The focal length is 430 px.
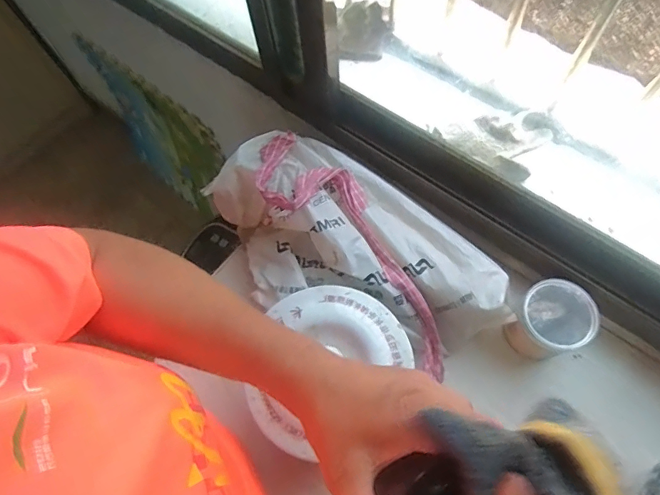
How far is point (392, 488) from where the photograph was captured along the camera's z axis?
0.243 meters

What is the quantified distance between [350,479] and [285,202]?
34.1cm

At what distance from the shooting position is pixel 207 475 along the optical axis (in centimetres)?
28.3

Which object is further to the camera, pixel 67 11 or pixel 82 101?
pixel 82 101

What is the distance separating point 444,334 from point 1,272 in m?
0.477

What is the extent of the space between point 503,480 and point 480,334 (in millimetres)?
356

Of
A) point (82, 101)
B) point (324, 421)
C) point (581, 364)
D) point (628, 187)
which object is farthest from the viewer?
point (82, 101)

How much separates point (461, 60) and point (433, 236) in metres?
0.330

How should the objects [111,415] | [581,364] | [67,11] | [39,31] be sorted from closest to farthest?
1. [111,415]
2. [581,364]
3. [67,11]
4. [39,31]

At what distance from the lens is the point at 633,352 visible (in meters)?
0.558

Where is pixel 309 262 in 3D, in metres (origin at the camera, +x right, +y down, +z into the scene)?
(-0.028, 0.020, 0.585)

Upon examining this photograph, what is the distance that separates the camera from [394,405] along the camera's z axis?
0.254 metres

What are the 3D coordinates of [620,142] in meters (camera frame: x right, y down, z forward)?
(0.427, -0.155, 0.627)

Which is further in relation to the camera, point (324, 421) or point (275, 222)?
point (275, 222)

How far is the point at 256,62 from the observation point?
2.207 feet

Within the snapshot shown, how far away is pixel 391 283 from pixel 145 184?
4.102 feet

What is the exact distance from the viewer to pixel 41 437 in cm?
20.2

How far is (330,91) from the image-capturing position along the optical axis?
2.047ft

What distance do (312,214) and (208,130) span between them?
1.991ft

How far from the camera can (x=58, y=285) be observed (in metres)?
0.266

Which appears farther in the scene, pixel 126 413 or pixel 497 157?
pixel 497 157

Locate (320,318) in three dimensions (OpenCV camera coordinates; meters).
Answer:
(-0.011, 0.076, 0.456)

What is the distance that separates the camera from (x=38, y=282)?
0.840ft
